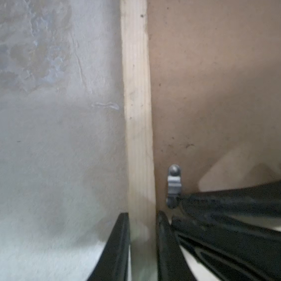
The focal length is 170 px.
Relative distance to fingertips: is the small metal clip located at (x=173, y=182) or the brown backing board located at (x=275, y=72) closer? The small metal clip
